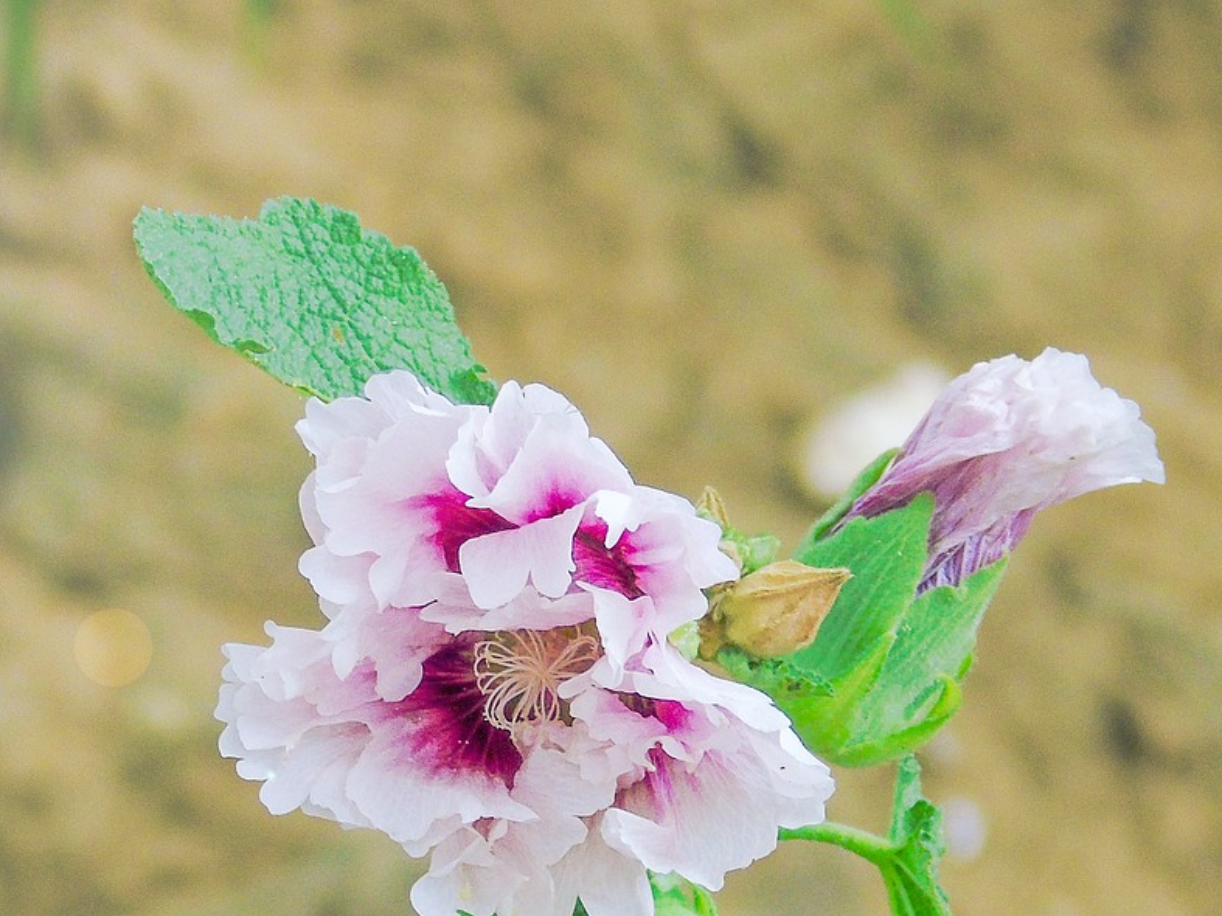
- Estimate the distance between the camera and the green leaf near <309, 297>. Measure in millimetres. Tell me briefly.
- Roughly 319 mm.
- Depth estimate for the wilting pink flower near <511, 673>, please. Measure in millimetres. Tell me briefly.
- Somewhere near 305 mm.
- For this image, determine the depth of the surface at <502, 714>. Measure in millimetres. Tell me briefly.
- It's about 306 mm away.
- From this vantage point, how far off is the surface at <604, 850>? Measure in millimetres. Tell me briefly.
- The surface at <604, 850> sits about 304 mm away.
